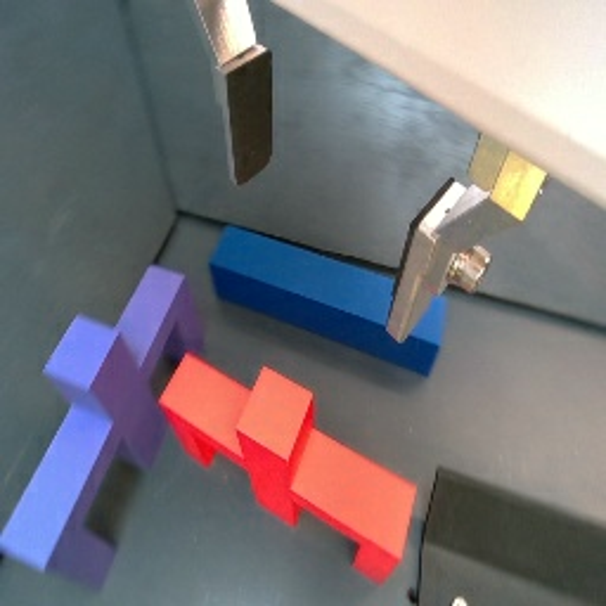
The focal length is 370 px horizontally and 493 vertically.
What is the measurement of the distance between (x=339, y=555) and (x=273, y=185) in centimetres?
25.5

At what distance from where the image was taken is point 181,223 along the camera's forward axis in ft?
1.311

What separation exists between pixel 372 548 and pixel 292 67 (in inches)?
12.53

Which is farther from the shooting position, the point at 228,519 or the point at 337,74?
the point at 337,74

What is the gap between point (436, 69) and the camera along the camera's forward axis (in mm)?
63

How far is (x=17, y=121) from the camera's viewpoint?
29.5 centimetres

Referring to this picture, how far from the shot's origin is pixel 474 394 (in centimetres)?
30.1

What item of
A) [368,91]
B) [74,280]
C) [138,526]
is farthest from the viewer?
[368,91]

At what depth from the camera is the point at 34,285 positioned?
28.8 centimetres

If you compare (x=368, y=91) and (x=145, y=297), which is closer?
(x=145, y=297)

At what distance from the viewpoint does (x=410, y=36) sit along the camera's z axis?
0.065 meters

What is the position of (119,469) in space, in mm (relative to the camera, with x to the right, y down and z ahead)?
(-134, 94, 279)

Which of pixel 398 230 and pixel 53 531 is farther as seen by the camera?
pixel 398 230

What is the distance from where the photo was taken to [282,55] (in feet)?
1.179

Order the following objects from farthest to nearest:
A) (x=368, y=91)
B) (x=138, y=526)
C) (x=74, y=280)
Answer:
(x=368, y=91) > (x=74, y=280) > (x=138, y=526)

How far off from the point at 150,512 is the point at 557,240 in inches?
14.55

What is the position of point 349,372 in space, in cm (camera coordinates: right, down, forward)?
(4.5, 4.3, 31.3)

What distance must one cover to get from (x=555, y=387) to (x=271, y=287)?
0.243m

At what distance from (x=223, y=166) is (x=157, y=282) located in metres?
0.147

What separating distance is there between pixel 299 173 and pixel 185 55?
0.503 feet

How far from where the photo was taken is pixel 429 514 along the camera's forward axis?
0.243m

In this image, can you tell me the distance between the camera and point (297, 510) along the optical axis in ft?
0.823

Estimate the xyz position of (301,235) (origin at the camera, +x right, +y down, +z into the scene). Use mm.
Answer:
(6, -52, 370)
